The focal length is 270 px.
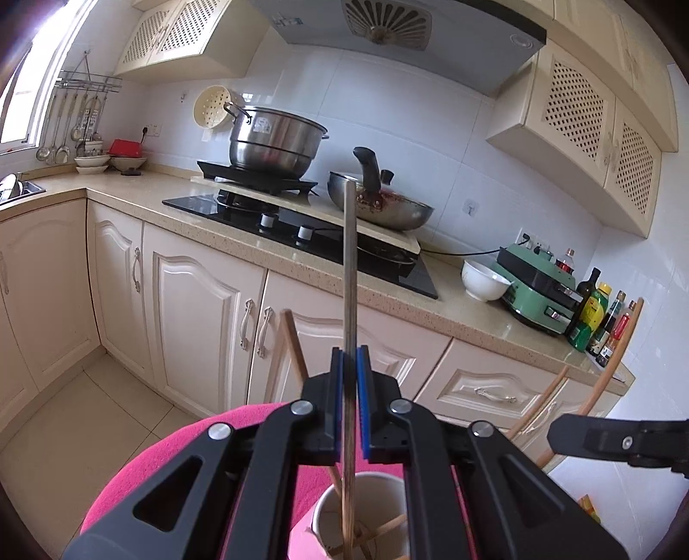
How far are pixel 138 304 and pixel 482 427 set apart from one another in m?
0.90

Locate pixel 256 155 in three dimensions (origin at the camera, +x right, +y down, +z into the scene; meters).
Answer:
(-0.246, -0.361, 0.627)

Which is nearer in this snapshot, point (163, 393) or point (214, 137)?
point (163, 393)

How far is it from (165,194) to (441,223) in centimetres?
99.4

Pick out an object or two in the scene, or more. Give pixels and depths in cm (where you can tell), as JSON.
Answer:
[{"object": "thin grey chopstick", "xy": [350, 276], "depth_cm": 13.5}, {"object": "white paper cup", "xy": [321, 515], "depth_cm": 10.8}, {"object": "round pink mat", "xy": [142, 474]}]

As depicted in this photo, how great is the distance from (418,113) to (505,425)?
109.7 centimetres

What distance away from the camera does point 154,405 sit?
0.79m

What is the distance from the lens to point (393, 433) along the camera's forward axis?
7.1 cm

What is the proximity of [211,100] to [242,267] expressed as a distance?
97.5 cm

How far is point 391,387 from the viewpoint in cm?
9.4

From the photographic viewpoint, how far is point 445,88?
763 millimetres

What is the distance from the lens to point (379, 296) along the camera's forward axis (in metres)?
0.49

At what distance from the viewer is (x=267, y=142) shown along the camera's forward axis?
0.61 meters

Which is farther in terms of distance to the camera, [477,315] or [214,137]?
[214,137]

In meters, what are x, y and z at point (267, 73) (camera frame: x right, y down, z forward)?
(-0.347, -0.940, 0.838)

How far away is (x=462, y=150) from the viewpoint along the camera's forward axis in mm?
846

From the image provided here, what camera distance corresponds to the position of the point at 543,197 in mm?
838

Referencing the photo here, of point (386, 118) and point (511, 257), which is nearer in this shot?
point (511, 257)
